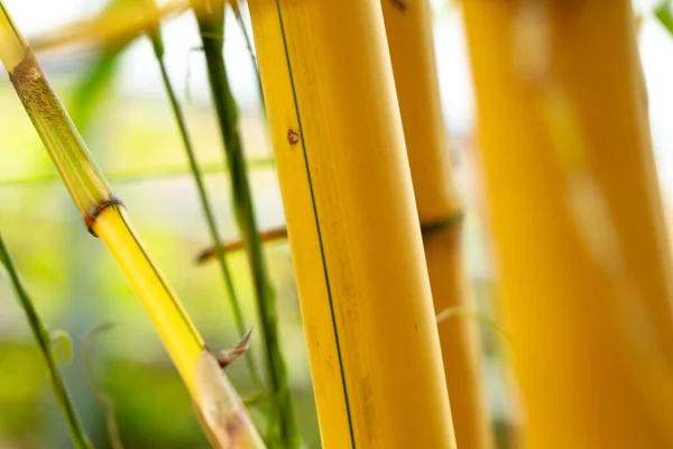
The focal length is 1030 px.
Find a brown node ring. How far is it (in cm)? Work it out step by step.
Position in the image: (99, 211)
Edges: (86, 229), (116, 196)
Size in pixels = √((116 - 86)² + (229 - 196)²) = 45 px
Real size ≈ 2.2 cm
Distance from the camera = focal length × real size / size in pixels = 1030 × 2.2 / 45 = 50.4 cm
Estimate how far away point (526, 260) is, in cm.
44.9
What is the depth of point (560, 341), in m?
0.447
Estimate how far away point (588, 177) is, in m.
0.439
